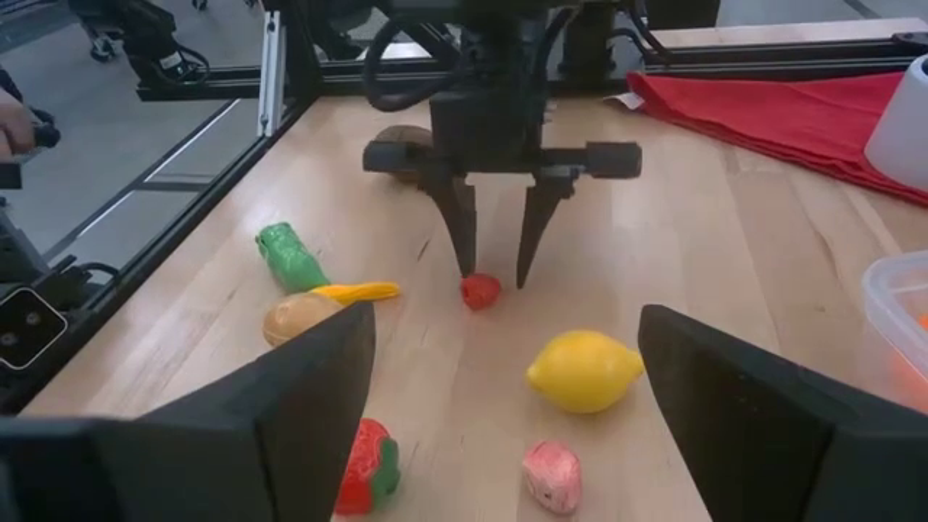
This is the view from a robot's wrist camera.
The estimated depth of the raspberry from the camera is 318 millimetres.
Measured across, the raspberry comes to 26 millimetres.
